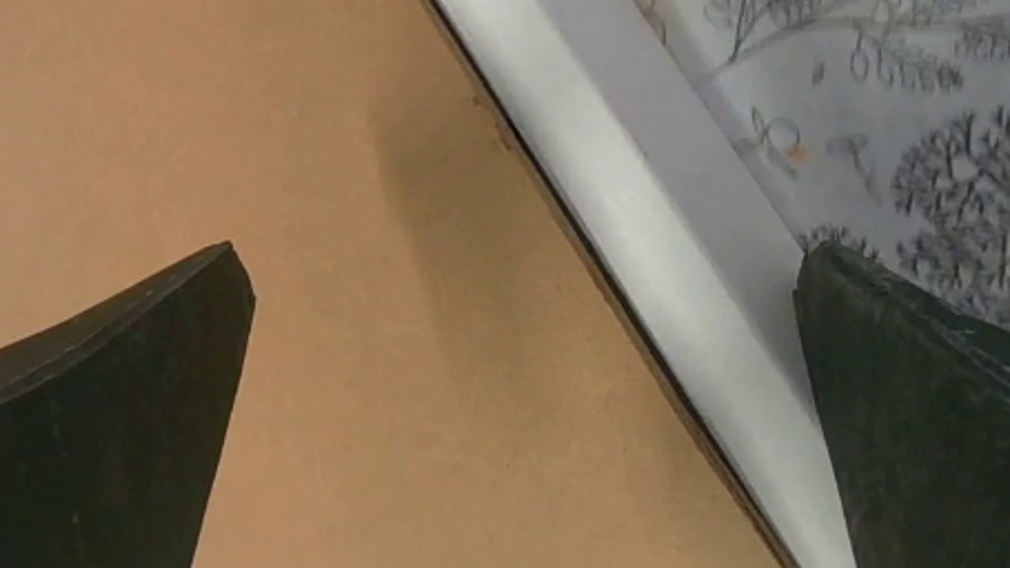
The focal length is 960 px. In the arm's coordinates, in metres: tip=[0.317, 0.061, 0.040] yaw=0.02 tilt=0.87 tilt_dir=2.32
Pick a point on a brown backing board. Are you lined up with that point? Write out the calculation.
Brown backing board: at (145, 72)
Spot straight below the gripper: (586, 234)
Error right in the picture ≈ -0.133 m
Error up in the picture ≈ 0.014 m
Picture right, in the arm's axes = (cos(yaw), sin(yaw)) = (cos(0.02), sin(0.02)) = (1.000, 0.020)
Picture up, in the arm's axes = (-sin(yaw), cos(yaw)) = (-0.020, 1.000)
Move = error right × picture right + error up × picture up = -0.133 × (1.000, 0.020) + 0.014 × (-0.020, 1.000) = (-0.133, 0.011) m
Goal = tip + move = (0.317, 0.061) + (-0.133, 0.011) = (0.184, 0.072) m
Length of the move = √((-0.133)² + 0.011²) = 0.133 m
Lined up (within 0.02 m)? 0.133 ≥ 0.02, so no
